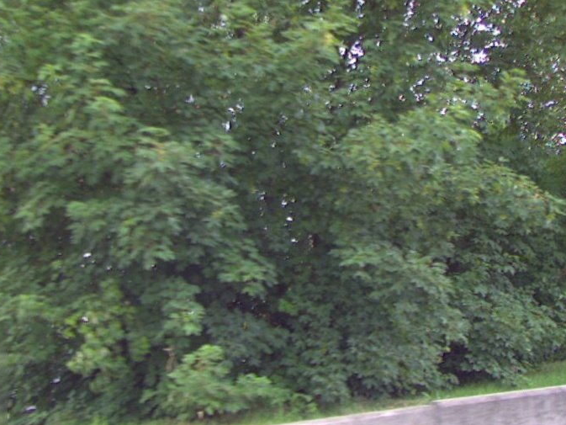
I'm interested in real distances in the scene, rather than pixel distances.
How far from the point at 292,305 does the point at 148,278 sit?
5.68 ft

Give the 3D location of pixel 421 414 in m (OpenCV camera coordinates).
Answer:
(1.40, 1.97, 8.61)

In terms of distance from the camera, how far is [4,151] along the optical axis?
24.8ft

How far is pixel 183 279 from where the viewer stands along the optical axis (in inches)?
323

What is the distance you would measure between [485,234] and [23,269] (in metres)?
6.86

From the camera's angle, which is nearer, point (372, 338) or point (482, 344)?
point (372, 338)

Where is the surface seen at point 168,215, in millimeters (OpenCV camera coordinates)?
(-962, 20, 6987)

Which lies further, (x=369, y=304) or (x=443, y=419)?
(x=369, y=304)

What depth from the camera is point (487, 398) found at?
9688mm

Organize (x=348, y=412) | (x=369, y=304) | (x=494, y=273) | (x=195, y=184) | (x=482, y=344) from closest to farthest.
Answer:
(x=195, y=184) < (x=348, y=412) < (x=369, y=304) < (x=482, y=344) < (x=494, y=273)

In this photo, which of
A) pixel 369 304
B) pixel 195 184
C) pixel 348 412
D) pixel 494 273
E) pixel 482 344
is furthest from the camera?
pixel 494 273

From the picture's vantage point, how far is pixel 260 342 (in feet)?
28.4

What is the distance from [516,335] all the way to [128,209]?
6.32 m

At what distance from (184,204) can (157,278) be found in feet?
3.55

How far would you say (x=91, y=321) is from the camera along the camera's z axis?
7695 mm

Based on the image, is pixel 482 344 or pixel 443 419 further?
pixel 482 344

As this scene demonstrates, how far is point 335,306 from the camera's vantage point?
9.07 metres

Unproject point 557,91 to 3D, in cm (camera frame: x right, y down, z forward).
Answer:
(663, -278, 2197)

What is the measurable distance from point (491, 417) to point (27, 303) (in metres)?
4.91

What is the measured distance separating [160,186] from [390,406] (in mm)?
4171

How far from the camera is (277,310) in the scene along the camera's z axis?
9567mm

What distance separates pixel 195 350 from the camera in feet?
27.5

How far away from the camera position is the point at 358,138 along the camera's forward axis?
804cm
